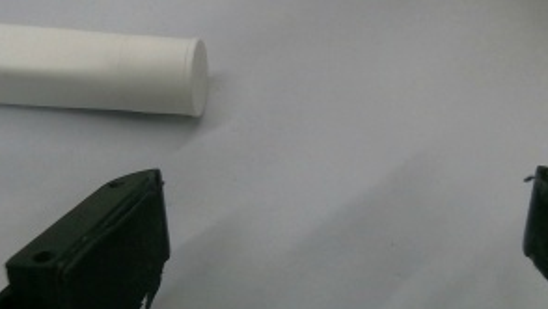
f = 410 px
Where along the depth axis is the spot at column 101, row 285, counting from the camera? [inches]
2.6 inches.
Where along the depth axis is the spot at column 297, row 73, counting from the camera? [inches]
6.0 inches.
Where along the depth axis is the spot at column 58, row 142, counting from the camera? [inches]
5.4 inches.
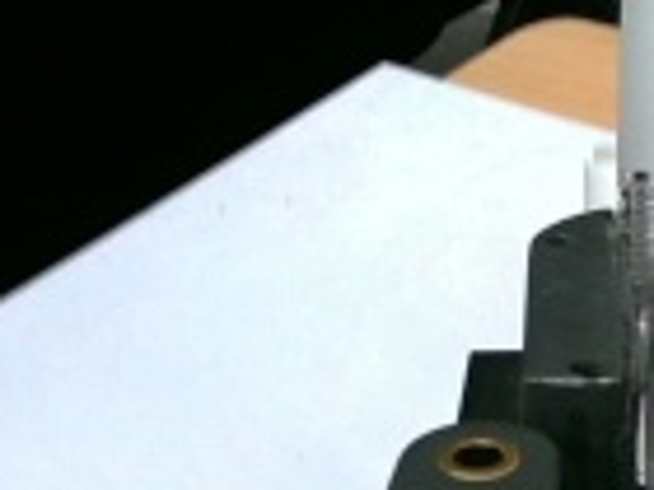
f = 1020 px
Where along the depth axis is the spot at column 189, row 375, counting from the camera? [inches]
13.2 inches.
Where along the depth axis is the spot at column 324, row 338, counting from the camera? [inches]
12.8 inches.
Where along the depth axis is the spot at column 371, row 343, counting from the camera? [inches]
12.4 inches.
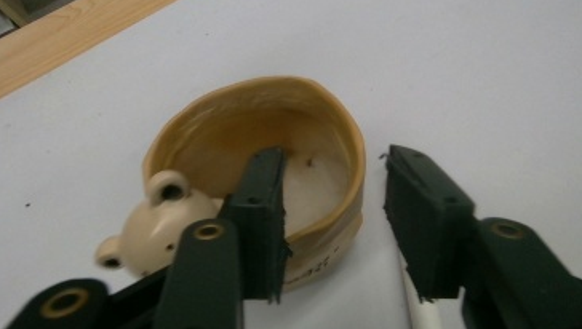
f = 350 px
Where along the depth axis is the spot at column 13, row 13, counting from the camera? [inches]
43.2 inches.
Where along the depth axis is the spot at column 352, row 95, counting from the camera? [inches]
8.5 inches.
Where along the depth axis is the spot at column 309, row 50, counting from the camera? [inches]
9.3 inches.
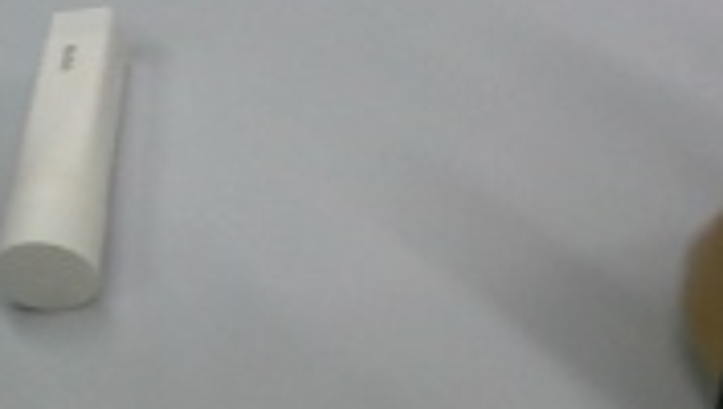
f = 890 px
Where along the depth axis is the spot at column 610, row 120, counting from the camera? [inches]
9.1 inches.
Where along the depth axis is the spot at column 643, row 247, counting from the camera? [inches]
8.1 inches.
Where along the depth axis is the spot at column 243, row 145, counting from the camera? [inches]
9.1 inches.
